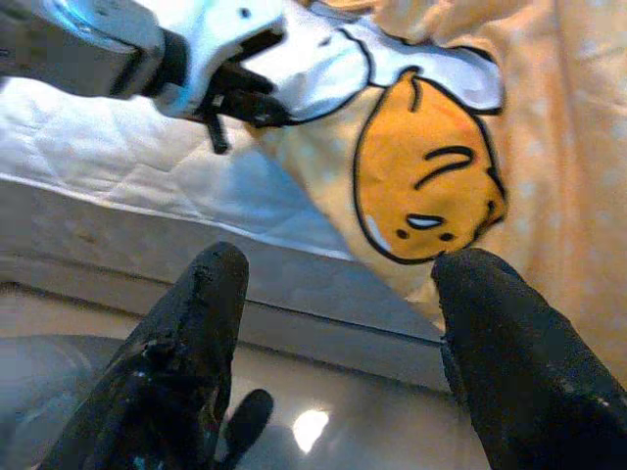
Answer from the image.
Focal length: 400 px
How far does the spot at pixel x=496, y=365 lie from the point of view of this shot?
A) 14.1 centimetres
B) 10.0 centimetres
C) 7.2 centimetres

C)

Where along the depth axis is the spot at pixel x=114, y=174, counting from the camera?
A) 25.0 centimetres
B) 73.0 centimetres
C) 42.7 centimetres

C)

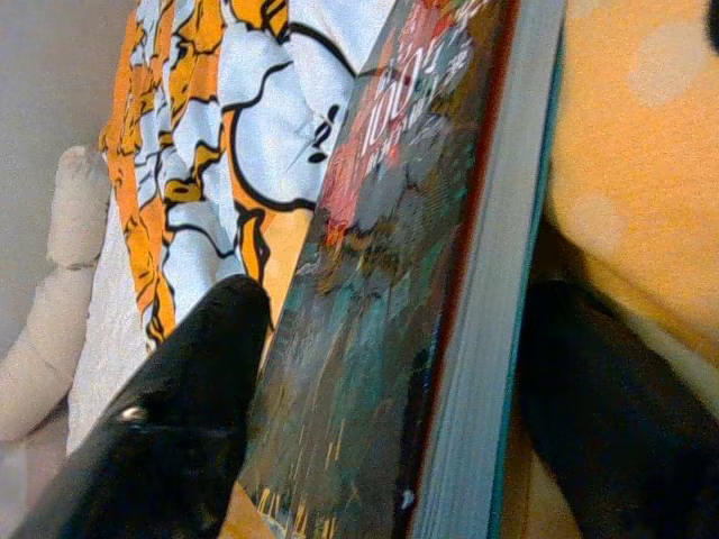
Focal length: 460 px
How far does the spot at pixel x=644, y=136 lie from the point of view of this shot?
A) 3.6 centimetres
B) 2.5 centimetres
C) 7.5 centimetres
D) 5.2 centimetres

C)

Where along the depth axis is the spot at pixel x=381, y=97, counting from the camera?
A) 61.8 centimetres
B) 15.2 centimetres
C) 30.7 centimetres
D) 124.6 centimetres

B)

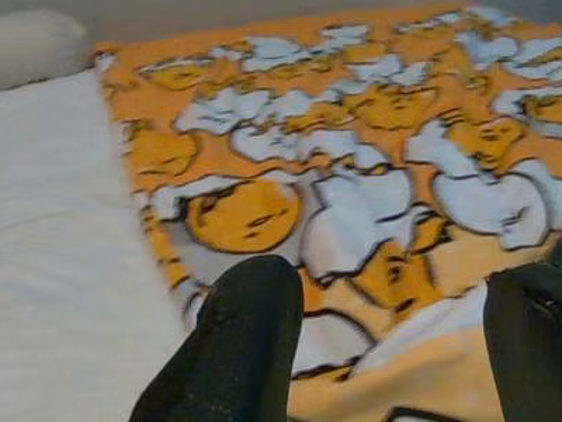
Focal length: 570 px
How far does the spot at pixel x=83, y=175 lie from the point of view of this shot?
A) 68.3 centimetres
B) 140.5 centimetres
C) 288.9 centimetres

A)

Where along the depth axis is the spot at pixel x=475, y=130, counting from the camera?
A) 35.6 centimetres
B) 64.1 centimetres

B)

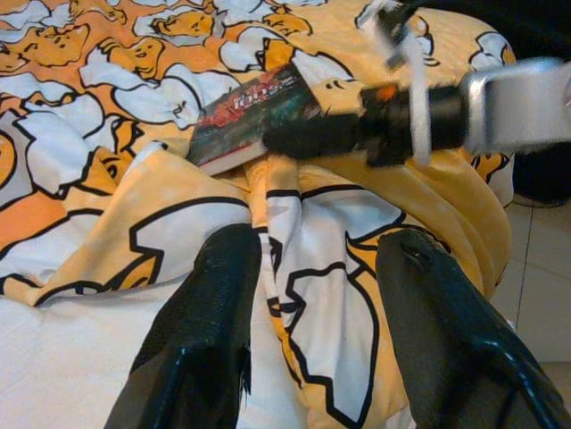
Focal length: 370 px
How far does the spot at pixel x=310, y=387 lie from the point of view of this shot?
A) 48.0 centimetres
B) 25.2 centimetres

B)

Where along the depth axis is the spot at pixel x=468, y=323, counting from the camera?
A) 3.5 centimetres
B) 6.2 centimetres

B)

